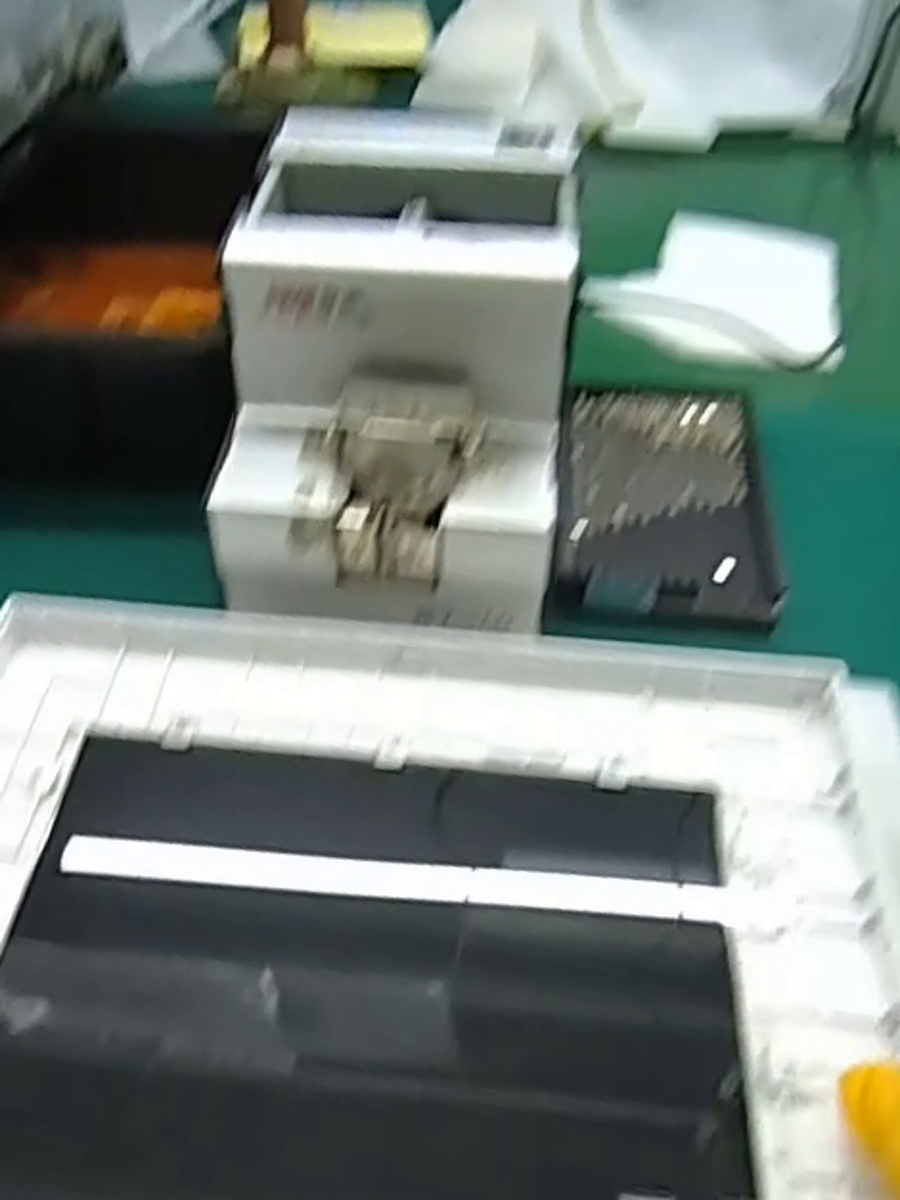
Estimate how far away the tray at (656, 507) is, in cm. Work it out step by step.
Edges: (669, 388), (669, 621)
Real size ~ 10.4 cm
Size in the image = 621 - 388 = 233 px
Focal length ~ 1070 px
Distance = focal length * real size / size in the image = 1070 * 10.4 / 233 = 47.8 cm
